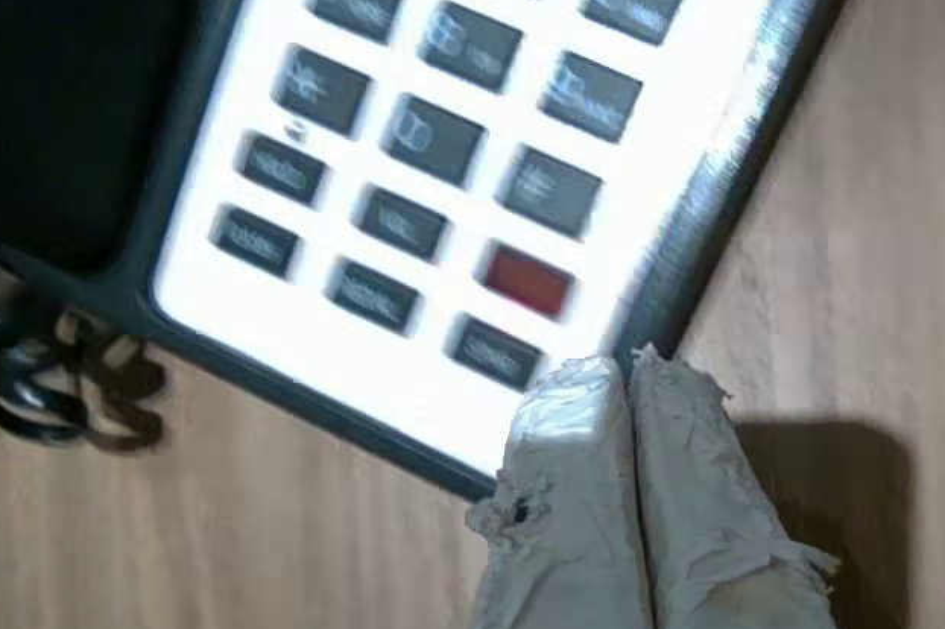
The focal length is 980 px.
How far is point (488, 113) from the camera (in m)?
0.153
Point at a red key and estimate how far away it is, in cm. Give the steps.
Location: (529, 277)
Edges: (487, 264), (564, 298)
Apparent span = sqrt((564 - 487)^2 + (298 - 264)^2) = 84 px
Physical span: about 1.3 cm
Distance = focal length * physical span / apparent span = 980 * 1.3 / 84 = 15.2 cm
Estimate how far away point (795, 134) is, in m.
0.177
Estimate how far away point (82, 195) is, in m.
0.159
